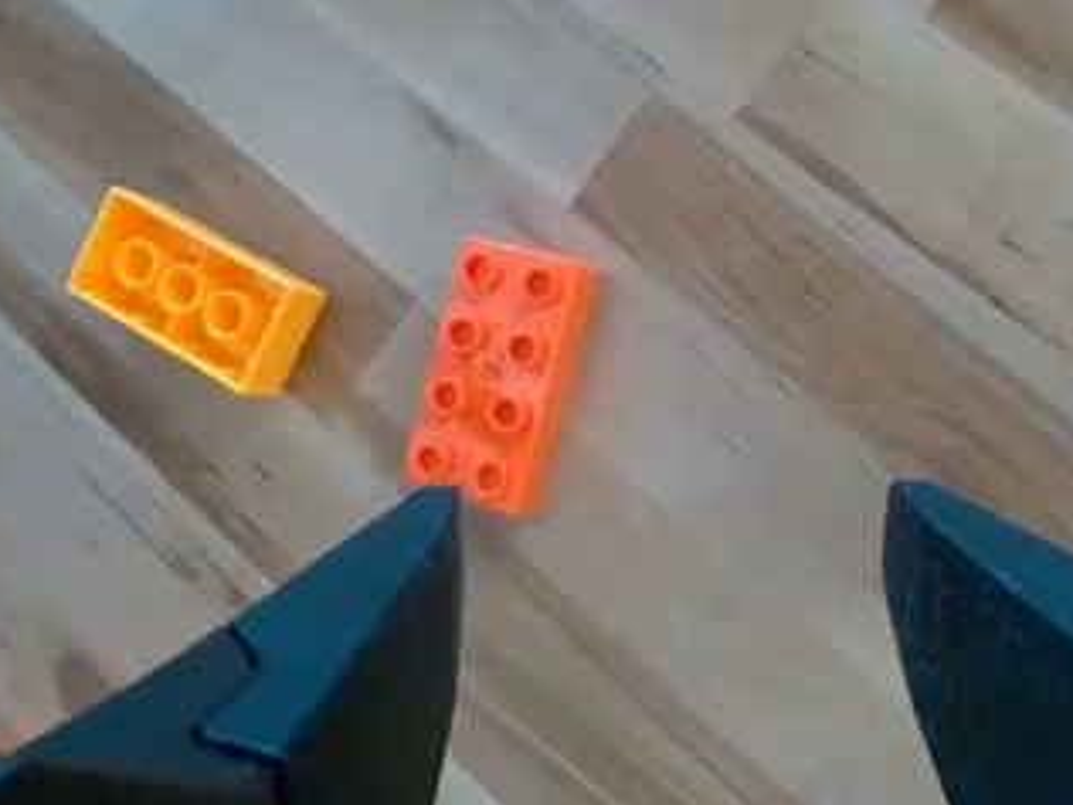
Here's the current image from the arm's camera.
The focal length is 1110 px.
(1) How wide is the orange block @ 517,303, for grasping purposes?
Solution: ~0.035m
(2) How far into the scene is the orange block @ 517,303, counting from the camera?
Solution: ~0.273m
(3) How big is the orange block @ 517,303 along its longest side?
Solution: ~0.062m
